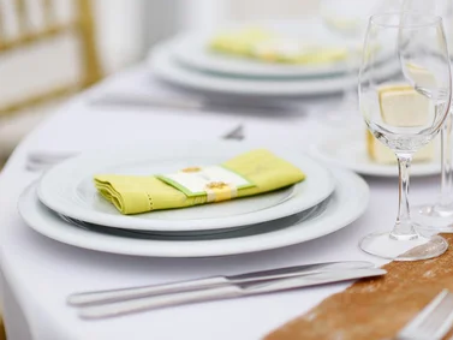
Q: Is the silver knife @ (224, 292) bigger than the white dinner plate @ (213, 244), or the other way around? Answer in a sentence.
A: If the silver knife @ (224, 292) and the white dinner plate @ (213, 244) were placed side by side, the bigger would be the white dinner plate.
Q: Before I go further, how long is the silver fork @ (64, 155)? Answer in a sentence.
A: Physically, the silver fork @ (64, 155) is about 19.7 centimeters in length.
Q: How far does the camera sit from the silver knife @ (224, 292)? Answer in a sentence.
A: From the viewpoint of this photo, the silver knife @ (224, 292) is 103.9 centimeters away.
